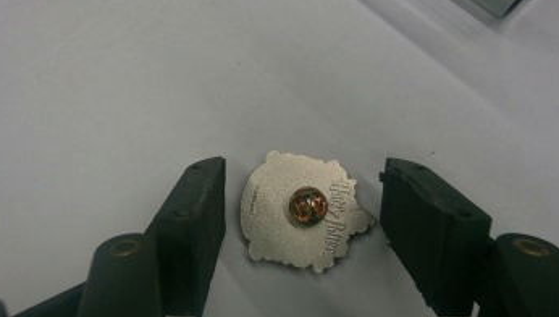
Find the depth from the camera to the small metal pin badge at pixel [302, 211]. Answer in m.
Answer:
~0.105 metres.
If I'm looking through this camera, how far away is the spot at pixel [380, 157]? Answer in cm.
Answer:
~11.7 centimetres.
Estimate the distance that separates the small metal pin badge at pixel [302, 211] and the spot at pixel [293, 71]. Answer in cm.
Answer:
~5.2 centimetres.
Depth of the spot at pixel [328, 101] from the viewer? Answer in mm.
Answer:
~123 millimetres.
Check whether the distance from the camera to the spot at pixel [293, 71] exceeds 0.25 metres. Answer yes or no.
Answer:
No.
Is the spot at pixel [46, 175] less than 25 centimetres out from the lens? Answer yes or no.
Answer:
Yes.
